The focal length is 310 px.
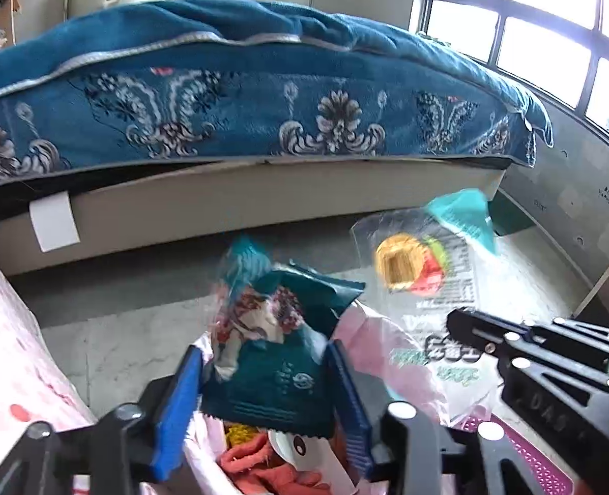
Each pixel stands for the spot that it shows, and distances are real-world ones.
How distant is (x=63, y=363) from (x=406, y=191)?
90.7cm

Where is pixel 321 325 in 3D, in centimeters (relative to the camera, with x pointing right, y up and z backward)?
(0.6, -2.8, -11.1)

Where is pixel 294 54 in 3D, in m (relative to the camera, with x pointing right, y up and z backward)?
(-0.006, 0.302, -0.424)

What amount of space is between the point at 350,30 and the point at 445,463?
55.5 cm

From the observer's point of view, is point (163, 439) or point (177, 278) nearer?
point (163, 439)

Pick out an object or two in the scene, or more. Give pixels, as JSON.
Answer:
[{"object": "pink-lined bin", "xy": [387, 355]}]

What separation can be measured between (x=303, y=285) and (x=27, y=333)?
14.38 inches

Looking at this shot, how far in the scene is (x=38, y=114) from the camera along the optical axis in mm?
295

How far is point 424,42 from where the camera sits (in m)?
0.52

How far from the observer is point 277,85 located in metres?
0.45

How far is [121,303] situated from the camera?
0.60m

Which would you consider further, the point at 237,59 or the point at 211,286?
the point at 211,286

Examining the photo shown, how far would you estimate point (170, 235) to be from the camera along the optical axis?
1.915ft

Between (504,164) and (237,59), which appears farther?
(504,164)

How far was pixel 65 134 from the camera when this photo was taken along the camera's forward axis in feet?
1.11

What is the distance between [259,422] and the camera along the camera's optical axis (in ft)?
0.31

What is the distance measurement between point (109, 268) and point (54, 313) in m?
0.19

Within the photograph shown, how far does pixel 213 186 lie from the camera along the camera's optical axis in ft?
1.83
